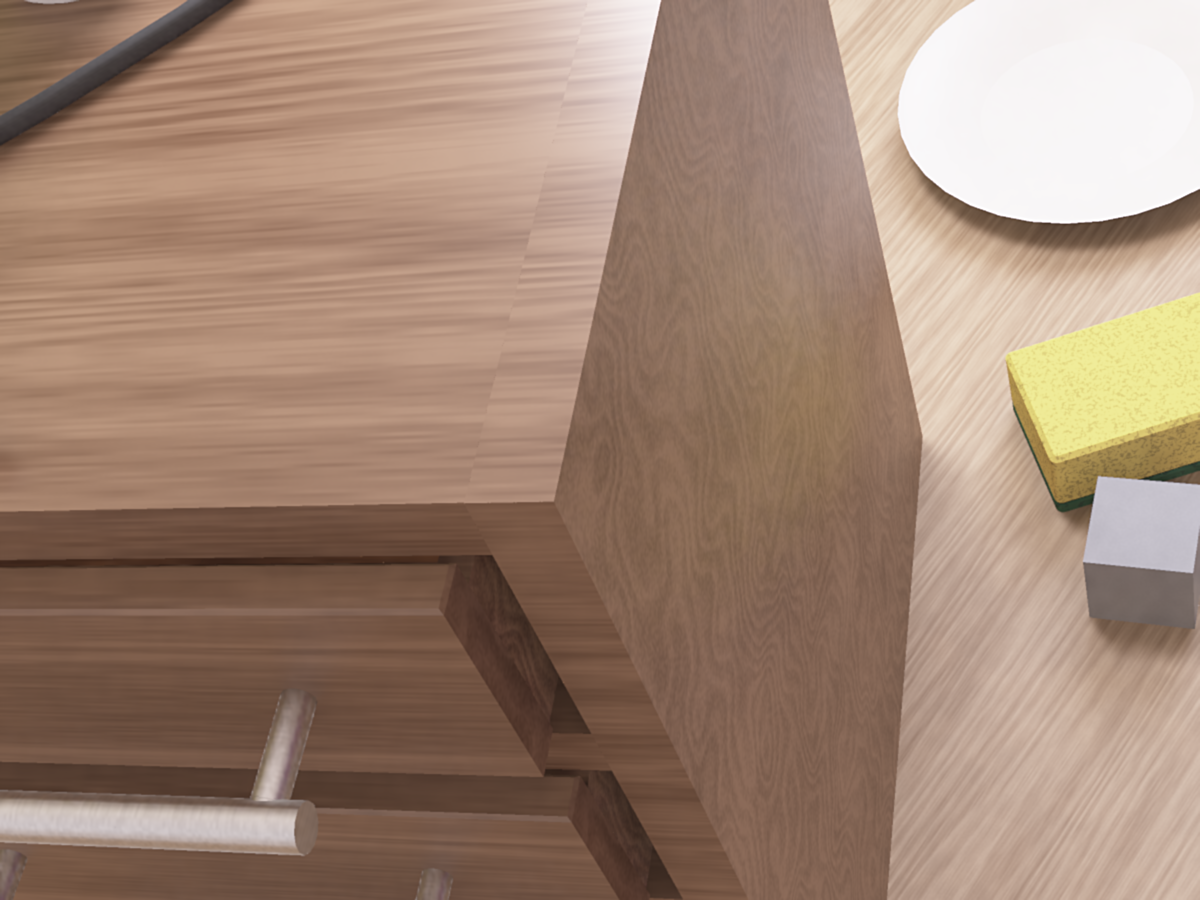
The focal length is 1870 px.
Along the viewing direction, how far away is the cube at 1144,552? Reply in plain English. Maybe 0.698 m.
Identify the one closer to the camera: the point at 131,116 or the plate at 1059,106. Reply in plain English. That's the point at 131,116.
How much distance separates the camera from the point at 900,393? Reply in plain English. The camera is 0.749 m from the point at 900,393.
